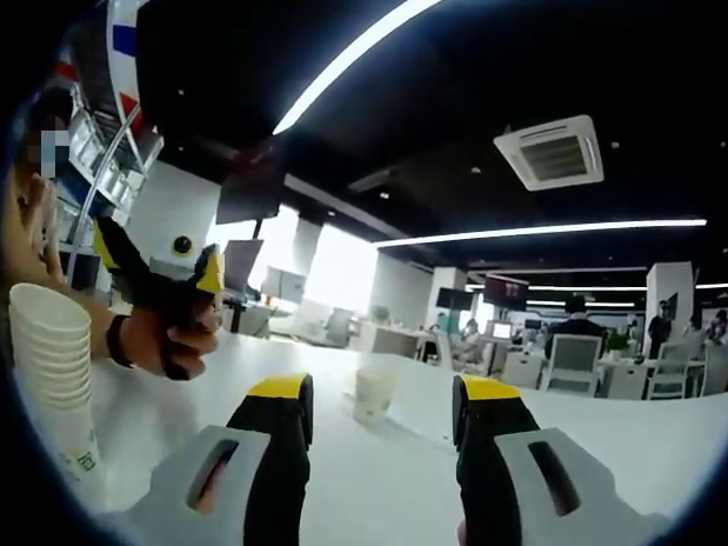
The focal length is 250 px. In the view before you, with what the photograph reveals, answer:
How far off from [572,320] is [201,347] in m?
2.519

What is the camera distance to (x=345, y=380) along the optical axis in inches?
22.82

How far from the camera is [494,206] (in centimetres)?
343.6

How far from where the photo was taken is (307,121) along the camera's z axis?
2.713 metres

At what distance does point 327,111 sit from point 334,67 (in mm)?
1118

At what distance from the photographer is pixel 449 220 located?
4.382 meters

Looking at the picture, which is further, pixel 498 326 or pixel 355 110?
pixel 498 326

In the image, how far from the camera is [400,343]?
14.401ft

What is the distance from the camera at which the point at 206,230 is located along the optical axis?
156.03 inches

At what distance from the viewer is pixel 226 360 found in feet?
1.540

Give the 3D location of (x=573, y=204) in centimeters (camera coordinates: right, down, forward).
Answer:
(294.7, -95.4, 250.6)

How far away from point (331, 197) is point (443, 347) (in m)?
3.310

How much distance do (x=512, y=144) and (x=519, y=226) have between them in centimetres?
243.9

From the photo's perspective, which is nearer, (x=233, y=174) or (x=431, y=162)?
(x=233, y=174)

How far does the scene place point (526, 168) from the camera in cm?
198.3

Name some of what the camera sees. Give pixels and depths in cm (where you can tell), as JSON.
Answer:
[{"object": "table", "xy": [388, 486]}, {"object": "lone cup", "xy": [374, 397], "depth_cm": 34.7}]

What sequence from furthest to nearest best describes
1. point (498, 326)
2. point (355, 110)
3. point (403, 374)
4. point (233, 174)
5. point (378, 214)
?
point (378, 214), point (498, 326), point (355, 110), point (233, 174), point (403, 374)

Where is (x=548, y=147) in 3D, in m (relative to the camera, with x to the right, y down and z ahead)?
(1.634, -1.114, 1.562)
